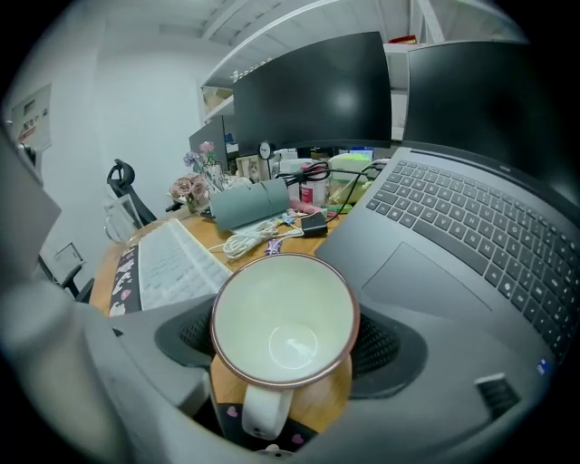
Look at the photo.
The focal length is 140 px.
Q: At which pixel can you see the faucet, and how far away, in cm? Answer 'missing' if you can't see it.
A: missing
